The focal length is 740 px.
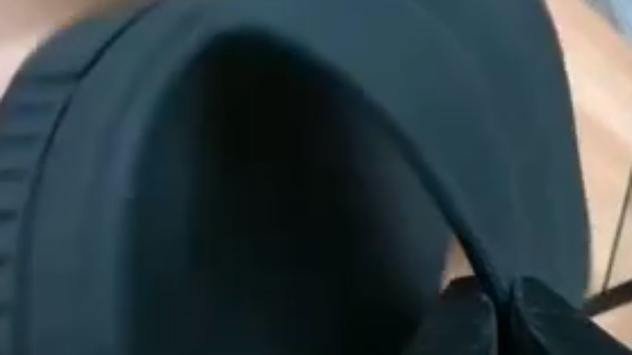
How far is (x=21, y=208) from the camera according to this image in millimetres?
84

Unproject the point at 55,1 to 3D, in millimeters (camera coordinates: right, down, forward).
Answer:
(-104, -72, 313)

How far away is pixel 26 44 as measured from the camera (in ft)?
0.98

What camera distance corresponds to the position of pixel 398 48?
12.0 centimetres

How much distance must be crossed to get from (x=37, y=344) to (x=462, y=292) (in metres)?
0.05

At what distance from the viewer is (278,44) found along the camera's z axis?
10.6 cm

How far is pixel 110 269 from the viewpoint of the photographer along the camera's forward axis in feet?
0.28

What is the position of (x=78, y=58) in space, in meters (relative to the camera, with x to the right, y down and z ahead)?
(-0.029, -0.015, 0.096)

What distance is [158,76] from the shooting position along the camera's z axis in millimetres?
94

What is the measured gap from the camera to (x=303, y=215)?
0.456ft

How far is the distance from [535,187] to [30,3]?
239mm

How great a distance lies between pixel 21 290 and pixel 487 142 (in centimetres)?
7.8

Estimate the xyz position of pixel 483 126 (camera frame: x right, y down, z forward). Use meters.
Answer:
(0.030, -0.009, 0.128)

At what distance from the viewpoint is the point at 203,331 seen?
0.377ft

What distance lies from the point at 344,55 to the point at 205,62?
0.78 inches

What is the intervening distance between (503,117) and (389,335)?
4.9cm

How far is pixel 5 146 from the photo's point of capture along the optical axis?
0.09 meters
